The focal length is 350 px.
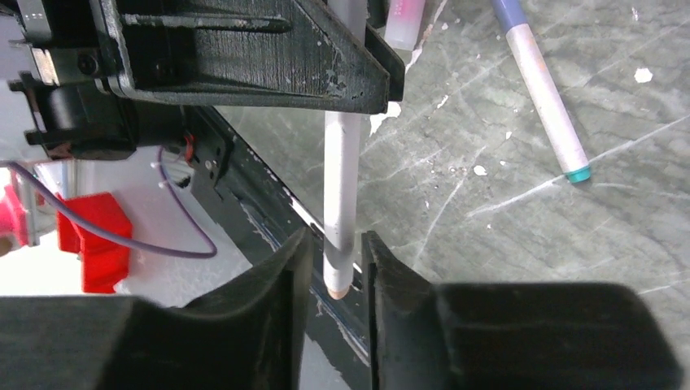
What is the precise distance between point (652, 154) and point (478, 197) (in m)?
0.092

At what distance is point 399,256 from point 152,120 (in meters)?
0.306

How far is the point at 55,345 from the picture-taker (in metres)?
0.031

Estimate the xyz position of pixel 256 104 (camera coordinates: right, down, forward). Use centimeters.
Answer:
(-3.0, -2.9, 11.3)

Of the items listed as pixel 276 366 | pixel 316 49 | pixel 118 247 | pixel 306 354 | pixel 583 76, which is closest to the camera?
pixel 276 366

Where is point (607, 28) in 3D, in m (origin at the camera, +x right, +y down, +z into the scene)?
(0.131, -0.084, 0.178)

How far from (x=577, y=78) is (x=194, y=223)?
1.455 ft

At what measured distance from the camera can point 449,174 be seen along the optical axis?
246mm

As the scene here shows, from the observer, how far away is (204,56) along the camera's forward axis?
0.370 ft

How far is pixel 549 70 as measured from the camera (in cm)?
19.7

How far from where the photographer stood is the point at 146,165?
533mm

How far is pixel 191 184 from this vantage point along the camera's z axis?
0.462 meters

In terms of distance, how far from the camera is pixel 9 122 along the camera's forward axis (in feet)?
0.975

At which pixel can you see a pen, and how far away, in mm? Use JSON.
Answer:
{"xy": [342, 179], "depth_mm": 130}

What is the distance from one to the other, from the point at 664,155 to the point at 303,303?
0.622 feet

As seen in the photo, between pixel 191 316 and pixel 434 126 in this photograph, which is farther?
pixel 434 126

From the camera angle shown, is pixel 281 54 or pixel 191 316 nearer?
pixel 191 316

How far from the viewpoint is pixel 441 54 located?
0.763 feet
